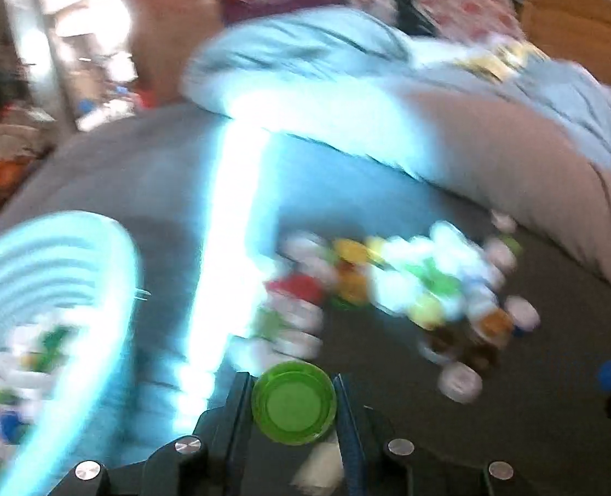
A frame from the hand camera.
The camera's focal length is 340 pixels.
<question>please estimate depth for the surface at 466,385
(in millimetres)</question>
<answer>Around 222 millimetres</answer>
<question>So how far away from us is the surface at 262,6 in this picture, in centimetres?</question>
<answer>Around 126.5 centimetres</answer>
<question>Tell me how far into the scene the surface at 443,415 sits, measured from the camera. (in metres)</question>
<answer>Around 0.215 metres</answer>
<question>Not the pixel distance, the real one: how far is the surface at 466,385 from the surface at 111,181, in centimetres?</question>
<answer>Around 68.0 centimetres</answer>
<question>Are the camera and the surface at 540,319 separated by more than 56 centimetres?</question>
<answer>No</answer>
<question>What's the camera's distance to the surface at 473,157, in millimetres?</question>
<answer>Around 419 millimetres</answer>
